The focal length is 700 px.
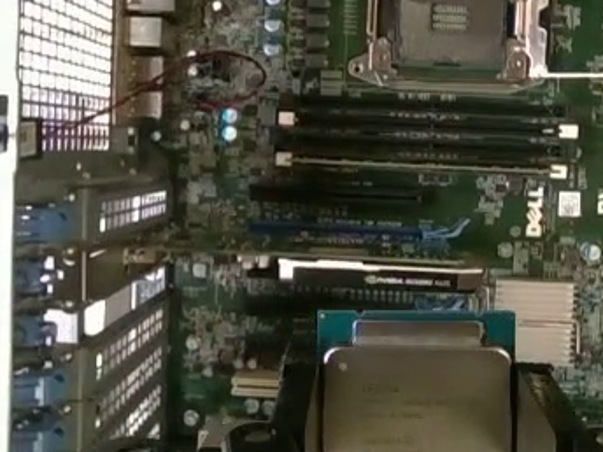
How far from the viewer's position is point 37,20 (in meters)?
0.262

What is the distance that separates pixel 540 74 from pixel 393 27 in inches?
3.13

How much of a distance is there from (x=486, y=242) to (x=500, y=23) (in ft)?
0.379

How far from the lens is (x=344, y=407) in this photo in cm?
16.1

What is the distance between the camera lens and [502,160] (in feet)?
1.170

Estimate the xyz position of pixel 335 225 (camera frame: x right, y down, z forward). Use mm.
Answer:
(19, -1, 368)

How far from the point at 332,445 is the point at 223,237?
22.6cm

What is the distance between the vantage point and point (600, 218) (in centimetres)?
35.6

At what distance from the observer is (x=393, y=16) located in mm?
352

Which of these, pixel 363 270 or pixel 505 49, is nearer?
pixel 363 270

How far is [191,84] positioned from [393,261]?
149 mm

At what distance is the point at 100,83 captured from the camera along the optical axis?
1.064ft

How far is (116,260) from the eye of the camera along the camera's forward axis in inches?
12.10

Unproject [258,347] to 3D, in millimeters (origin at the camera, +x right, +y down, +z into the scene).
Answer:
(-22, 65, 381)

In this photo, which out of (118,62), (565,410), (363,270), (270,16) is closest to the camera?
(565,410)

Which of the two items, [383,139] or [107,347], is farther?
[383,139]

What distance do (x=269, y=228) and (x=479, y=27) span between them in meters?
0.153

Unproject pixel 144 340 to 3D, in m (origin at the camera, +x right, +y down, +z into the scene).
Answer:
(-0.076, 0.055, 0.350)

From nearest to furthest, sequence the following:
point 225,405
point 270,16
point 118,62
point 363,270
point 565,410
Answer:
1. point 565,410
2. point 363,270
3. point 118,62
4. point 270,16
5. point 225,405

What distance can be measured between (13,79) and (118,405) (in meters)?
0.157

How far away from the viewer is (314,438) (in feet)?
0.479

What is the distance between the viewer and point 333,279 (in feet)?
0.997
